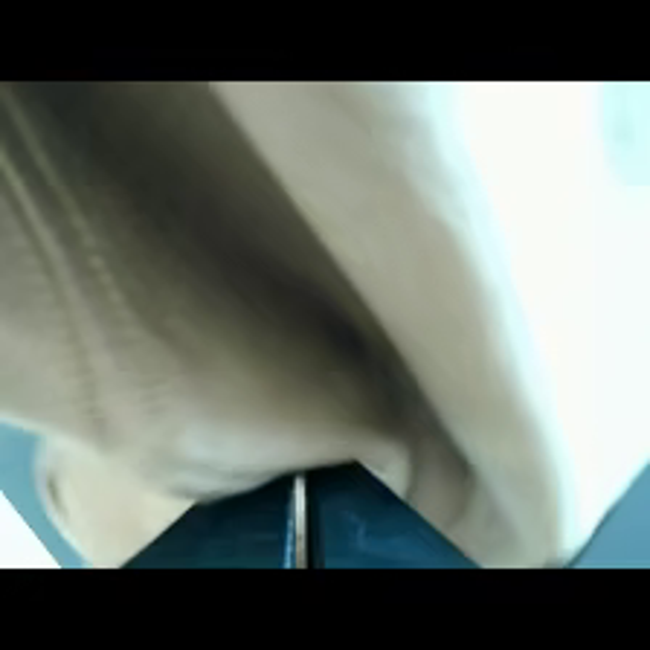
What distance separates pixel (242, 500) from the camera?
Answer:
12.0cm
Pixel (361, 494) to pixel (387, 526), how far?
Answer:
1.3cm
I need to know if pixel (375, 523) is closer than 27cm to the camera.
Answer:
yes
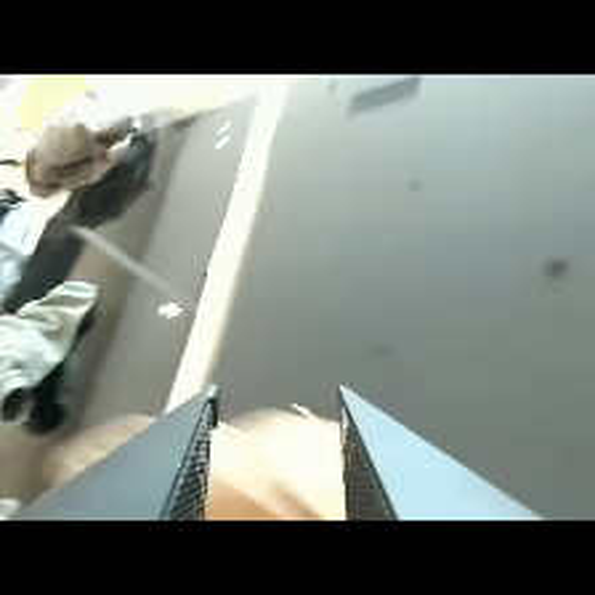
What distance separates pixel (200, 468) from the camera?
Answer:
14.6cm
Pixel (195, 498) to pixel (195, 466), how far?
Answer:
0.9cm
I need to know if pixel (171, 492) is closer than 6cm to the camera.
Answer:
no
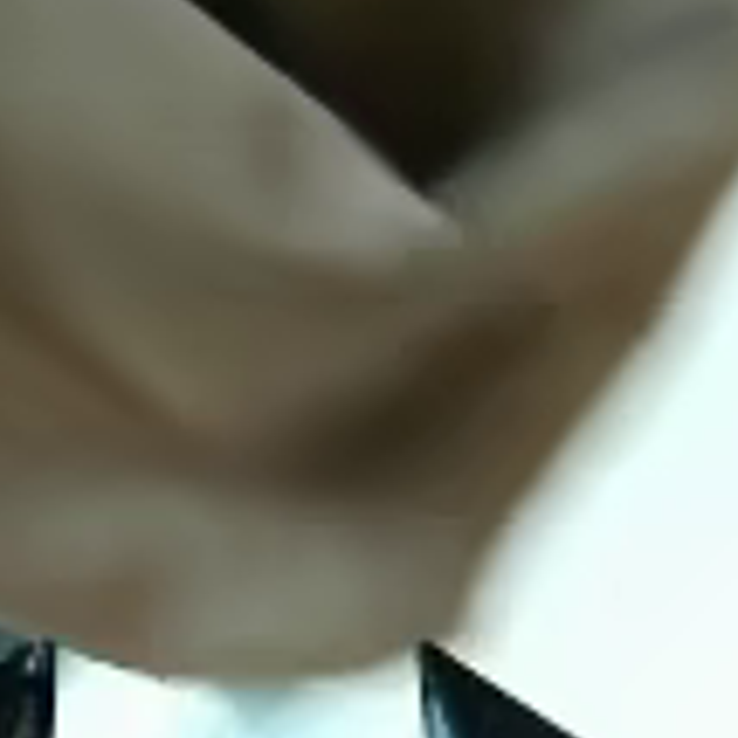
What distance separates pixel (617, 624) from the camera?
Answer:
38.5cm
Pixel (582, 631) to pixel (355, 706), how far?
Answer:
5.8cm
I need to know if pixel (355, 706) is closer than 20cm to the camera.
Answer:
no
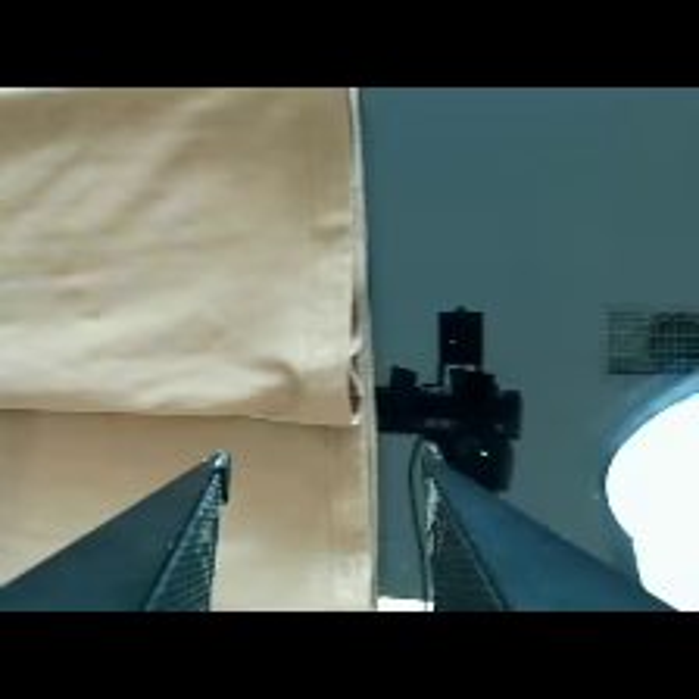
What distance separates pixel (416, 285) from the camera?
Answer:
36.6cm
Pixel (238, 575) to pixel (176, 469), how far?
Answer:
6.6cm
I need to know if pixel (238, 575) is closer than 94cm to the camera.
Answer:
yes
